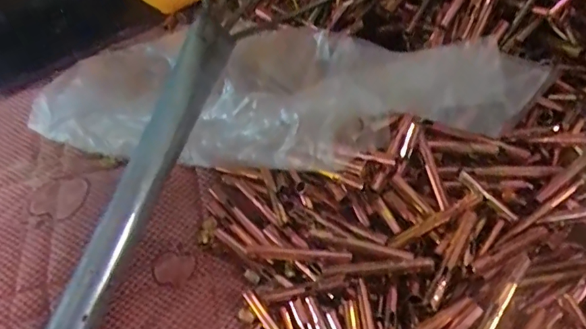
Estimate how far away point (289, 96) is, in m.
0.298
